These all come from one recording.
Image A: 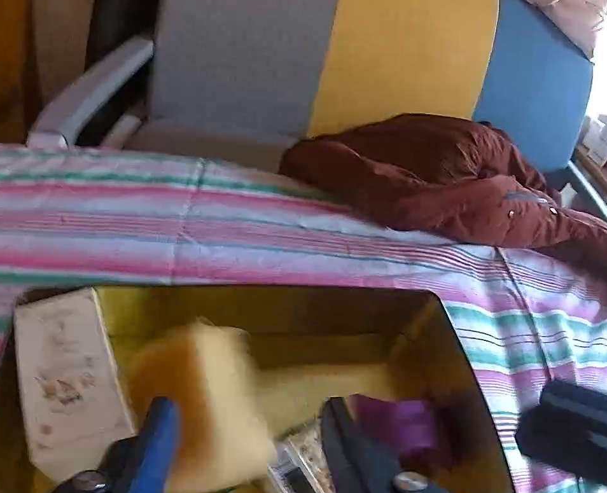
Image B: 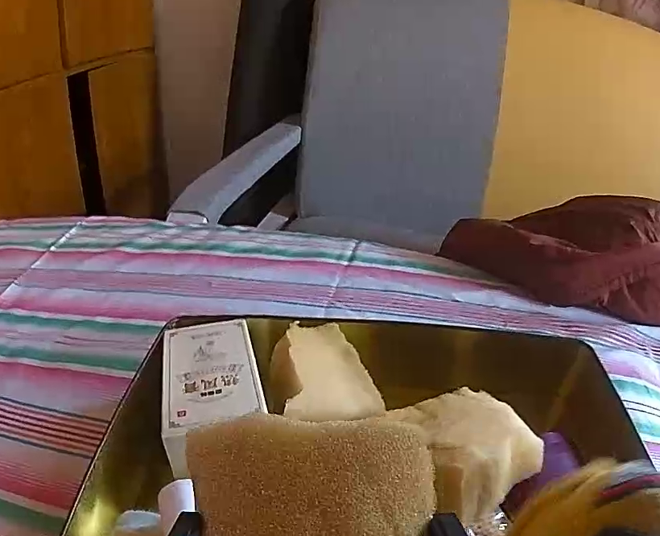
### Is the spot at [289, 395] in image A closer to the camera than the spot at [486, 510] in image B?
No

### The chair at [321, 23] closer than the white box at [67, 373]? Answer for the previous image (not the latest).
No

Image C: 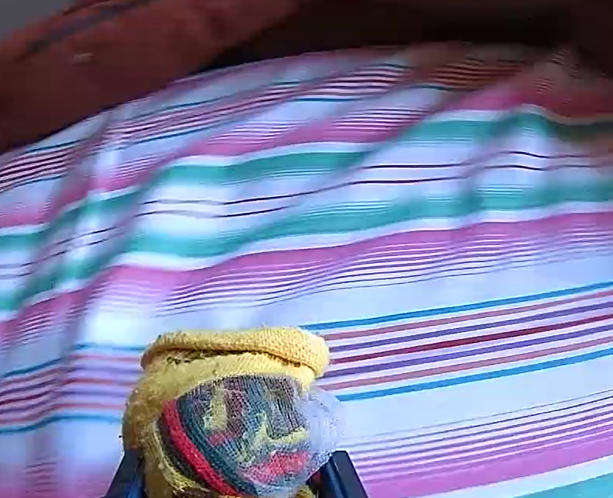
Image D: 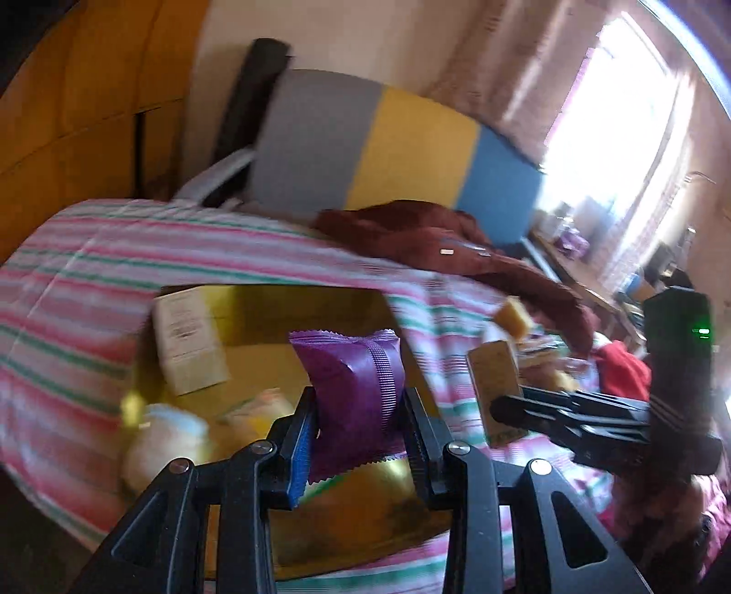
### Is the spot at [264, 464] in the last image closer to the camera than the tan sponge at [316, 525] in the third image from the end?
Yes

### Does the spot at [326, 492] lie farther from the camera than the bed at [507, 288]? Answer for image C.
No

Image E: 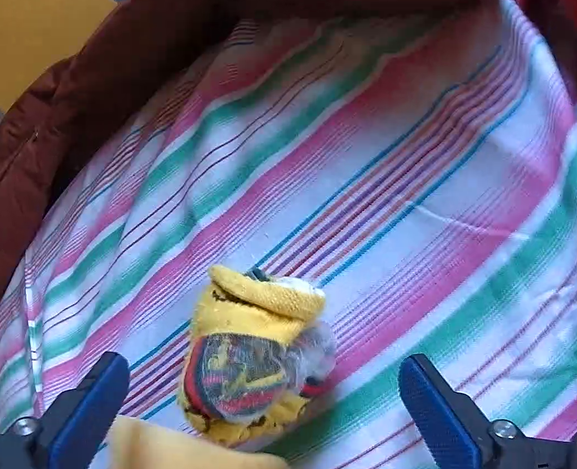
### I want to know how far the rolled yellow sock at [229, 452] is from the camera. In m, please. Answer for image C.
0.090 meters

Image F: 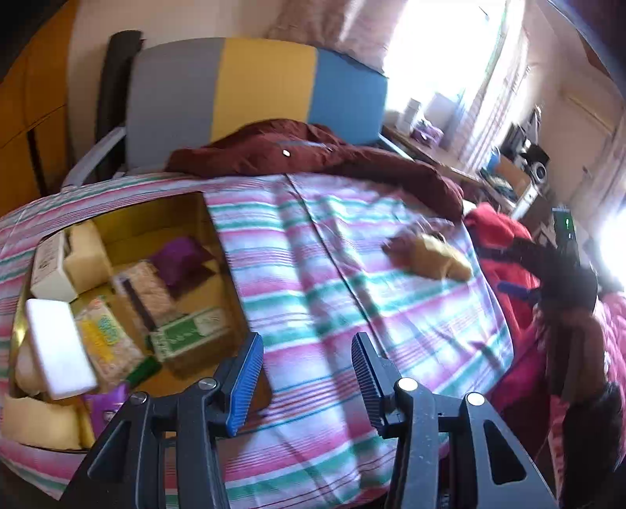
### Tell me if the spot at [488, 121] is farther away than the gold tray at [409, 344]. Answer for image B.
Yes

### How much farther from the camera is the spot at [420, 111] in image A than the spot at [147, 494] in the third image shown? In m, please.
0.767 meters

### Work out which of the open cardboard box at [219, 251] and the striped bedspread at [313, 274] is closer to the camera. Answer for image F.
The open cardboard box

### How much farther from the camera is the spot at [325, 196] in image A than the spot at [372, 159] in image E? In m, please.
0.239 meters

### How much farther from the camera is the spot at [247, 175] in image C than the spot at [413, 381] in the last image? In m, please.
0.167 meters

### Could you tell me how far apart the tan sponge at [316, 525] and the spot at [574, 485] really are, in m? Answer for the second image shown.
0.114 meters

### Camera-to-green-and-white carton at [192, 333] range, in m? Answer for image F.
0.182 meters

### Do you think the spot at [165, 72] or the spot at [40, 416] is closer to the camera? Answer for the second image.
The spot at [40, 416]

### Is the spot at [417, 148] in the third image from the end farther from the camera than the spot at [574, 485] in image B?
Yes

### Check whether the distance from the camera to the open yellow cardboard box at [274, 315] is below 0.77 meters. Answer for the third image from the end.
Yes

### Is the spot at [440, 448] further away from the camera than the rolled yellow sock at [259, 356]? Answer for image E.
No

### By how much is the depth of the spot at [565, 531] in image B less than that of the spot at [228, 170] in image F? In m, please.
0.248 meters

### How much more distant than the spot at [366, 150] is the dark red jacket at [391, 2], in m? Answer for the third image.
0.036 meters

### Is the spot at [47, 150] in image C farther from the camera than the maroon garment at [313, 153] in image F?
No

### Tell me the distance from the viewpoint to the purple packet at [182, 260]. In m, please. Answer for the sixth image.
0.240 meters

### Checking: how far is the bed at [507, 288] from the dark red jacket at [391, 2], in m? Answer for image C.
0.199 meters

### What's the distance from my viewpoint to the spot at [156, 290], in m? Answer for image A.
0.212 meters

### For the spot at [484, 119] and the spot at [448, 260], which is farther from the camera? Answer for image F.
The spot at [484, 119]

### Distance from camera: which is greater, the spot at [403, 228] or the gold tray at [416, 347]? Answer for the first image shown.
The spot at [403, 228]

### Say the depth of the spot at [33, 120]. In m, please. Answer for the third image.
0.293 meters

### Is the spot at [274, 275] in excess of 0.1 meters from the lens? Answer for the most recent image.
Yes

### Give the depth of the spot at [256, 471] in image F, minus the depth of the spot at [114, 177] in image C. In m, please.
-0.117 meters

